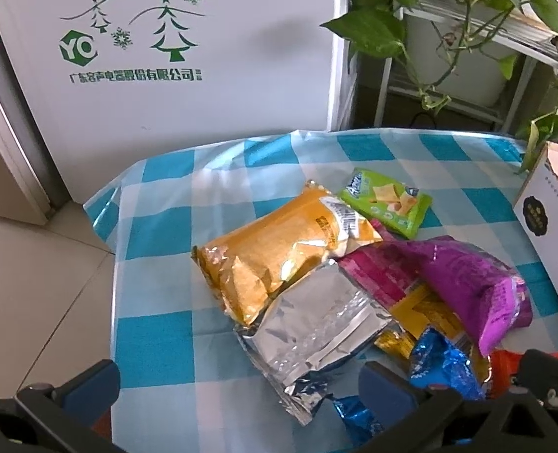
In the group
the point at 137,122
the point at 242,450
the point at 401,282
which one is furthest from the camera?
the point at 137,122

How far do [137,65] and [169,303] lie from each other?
326 millimetres

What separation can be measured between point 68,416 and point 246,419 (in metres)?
0.151

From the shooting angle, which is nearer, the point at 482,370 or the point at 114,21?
the point at 482,370

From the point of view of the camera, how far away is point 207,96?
16.97 inches

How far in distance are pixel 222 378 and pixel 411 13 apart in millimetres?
383

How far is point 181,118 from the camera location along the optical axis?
0.467m

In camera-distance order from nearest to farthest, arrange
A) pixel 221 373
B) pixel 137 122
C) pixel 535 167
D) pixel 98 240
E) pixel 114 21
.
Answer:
pixel 221 373 < pixel 535 167 < pixel 114 21 < pixel 137 122 < pixel 98 240

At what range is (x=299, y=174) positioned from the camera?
36.7 centimetres

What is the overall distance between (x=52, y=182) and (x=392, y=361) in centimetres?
74.0

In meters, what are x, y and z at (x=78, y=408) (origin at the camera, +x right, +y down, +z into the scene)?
(-0.060, 0.054, 0.090)

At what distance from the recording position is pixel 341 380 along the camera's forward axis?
0.214 m

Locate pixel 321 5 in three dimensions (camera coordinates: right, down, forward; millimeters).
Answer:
(46, -217, 315)

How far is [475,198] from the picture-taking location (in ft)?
1.154

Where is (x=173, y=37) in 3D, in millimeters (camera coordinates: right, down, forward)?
(-114, -223, 377)

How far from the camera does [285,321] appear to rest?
21.1 centimetres

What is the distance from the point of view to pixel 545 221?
0.273 metres

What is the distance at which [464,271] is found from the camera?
0.217m

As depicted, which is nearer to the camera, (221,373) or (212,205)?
(221,373)

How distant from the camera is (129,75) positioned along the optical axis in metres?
0.432

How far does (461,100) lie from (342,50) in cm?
35.7

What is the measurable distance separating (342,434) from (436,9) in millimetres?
411

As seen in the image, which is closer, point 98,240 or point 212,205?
point 212,205
